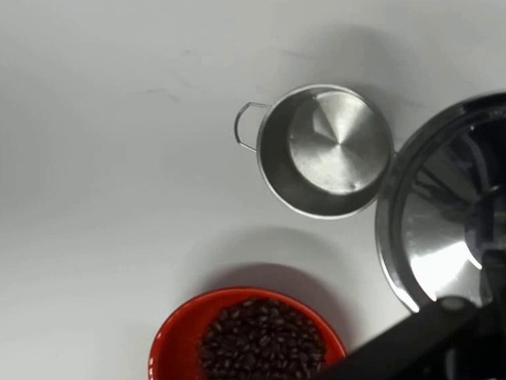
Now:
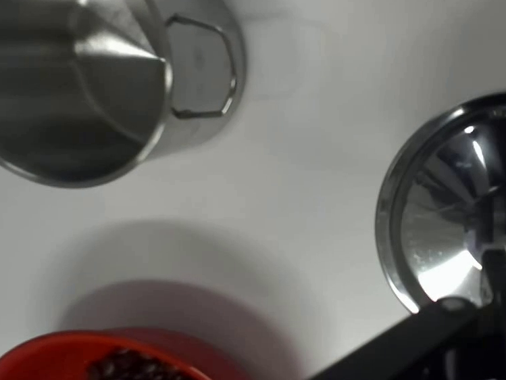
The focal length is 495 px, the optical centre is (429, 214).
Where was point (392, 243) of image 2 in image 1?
moved
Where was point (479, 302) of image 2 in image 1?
moved
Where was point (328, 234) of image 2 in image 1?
hidden
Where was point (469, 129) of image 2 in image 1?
moved
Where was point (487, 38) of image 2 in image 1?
out of view
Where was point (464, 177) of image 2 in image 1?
moved
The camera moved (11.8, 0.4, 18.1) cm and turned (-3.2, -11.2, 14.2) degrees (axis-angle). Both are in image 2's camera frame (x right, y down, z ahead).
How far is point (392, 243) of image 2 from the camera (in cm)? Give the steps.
Match in image 1: it moved, so can't triangulate
Estimated depth ≈ 18.8 cm
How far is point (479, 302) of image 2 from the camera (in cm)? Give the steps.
Match in image 1: it moved, so can't triangulate
Estimated depth ≈ 19.0 cm
